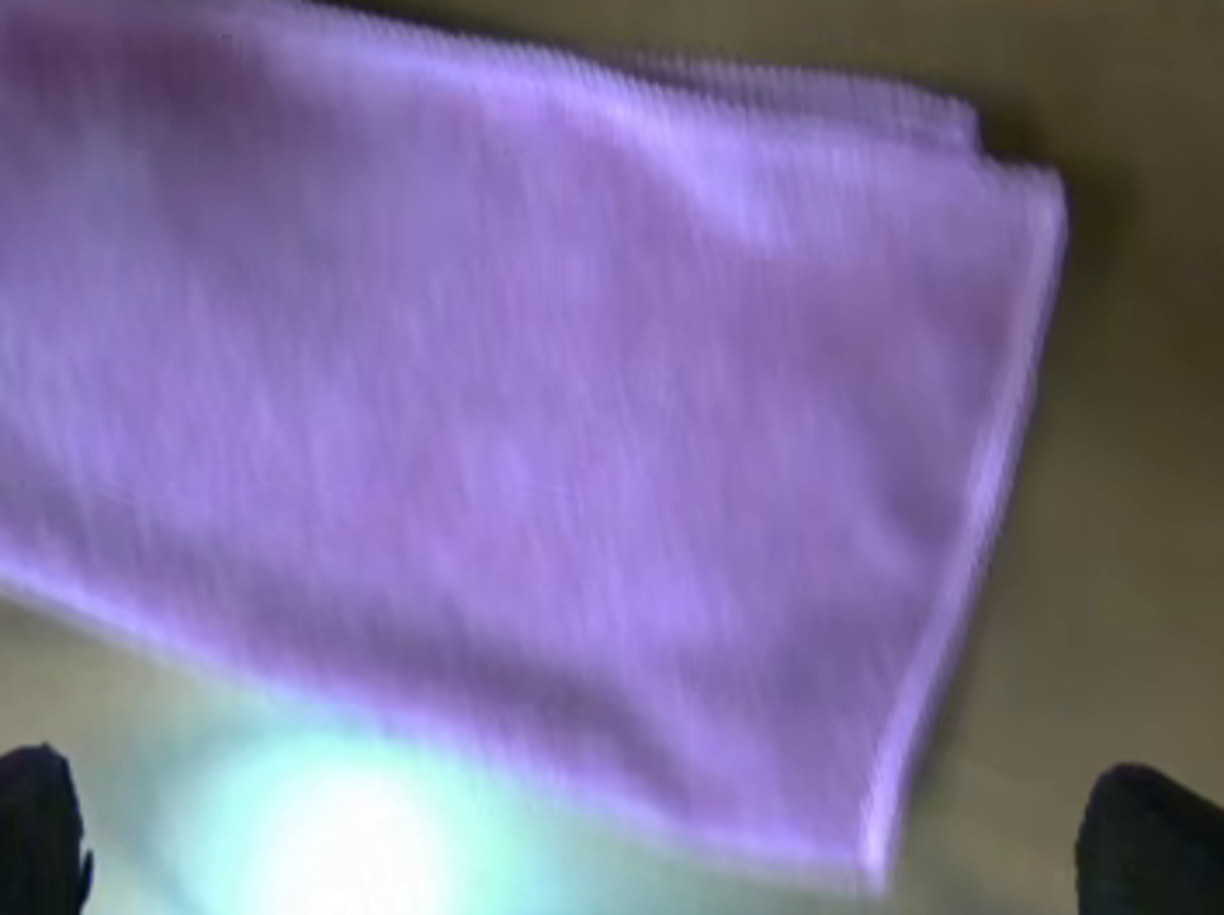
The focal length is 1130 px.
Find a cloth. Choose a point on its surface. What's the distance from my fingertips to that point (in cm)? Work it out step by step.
Where the fingertips would meet: pixel (566, 848), depth ≈ 9.5 cm
Cloth: pixel (445, 369), depth ≈ 24.4 cm
Ahead = object depth - fingertip depth = 24.4 - 9.5 = 14.9 cm
Right of the fingertips ≈ -2.6 cm
Down from the fingertips ≈ -4.9 cm
Distance = √(ahead² + right² + down²) = √(14.9² + (-2.6)² + (-4.9)²) = 15.9 cm
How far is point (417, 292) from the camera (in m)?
0.246
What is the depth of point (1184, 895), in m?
0.078
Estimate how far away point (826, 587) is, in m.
0.223
